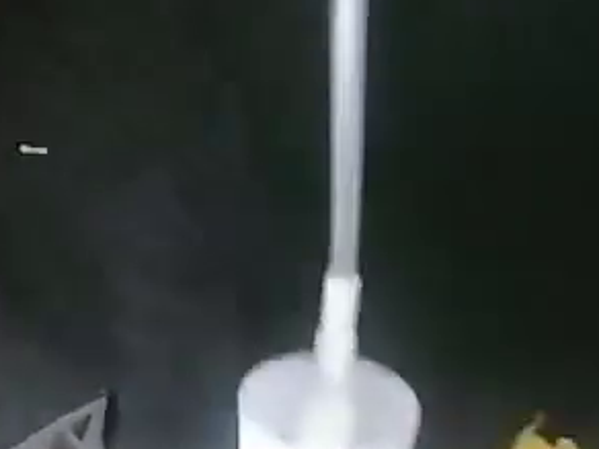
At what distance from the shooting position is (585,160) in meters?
0.135

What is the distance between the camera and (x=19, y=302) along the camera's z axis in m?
0.136

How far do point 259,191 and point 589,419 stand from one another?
63mm

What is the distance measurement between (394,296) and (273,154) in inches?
1.10

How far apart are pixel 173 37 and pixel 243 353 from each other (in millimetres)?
48

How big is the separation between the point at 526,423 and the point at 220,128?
2.62 inches

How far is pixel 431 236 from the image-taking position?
0.137 meters

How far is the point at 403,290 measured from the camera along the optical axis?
0.139m

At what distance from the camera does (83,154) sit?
0.130 meters

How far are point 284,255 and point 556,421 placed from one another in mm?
51

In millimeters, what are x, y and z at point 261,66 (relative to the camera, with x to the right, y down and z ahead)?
(-5, -21, 128)

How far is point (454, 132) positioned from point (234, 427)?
56mm

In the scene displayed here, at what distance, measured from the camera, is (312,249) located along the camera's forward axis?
0.136 metres

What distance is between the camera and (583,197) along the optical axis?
137 millimetres

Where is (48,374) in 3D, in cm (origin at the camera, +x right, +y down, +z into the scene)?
(-3.9, 2.3, 14.0)

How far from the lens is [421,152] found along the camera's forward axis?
0.133 metres

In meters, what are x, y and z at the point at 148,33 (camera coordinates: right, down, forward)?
(-0.020, -0.025, 0.125)

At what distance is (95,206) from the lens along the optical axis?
0.132 meters
